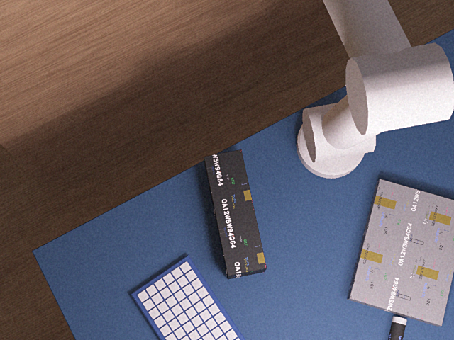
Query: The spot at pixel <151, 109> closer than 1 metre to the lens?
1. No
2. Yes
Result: 1.
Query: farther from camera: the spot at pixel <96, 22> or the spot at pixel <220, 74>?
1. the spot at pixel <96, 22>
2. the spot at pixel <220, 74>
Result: 2.
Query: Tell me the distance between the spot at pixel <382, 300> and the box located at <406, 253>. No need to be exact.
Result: 0.1 metres
